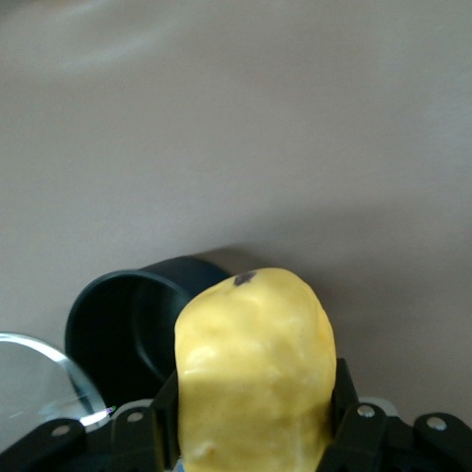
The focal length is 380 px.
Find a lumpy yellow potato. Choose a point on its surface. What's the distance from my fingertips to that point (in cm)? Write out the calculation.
Where the fingertips would meet: pixel (262, 376), depth ~ 16.4 cm
Lumpy yellow potato: pixel (256, 344), depth ~ 11.5 cm
Ahead = object depth - fingertip depth = 11.5 - 16.4 = -4.9 cm
Right of the fingertips ~ 0.1 cm
Down from the fingertips ~ -2.7 cm
Straight-line distance = sqrt(ahead**2 + right**2 + down**2) = sqrt((-4.9)**2 + 0.1**2 + (-2.7)**2) = 5.6 cm
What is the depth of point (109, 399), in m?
0.368
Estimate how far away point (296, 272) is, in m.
0.351
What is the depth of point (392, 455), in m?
0.103
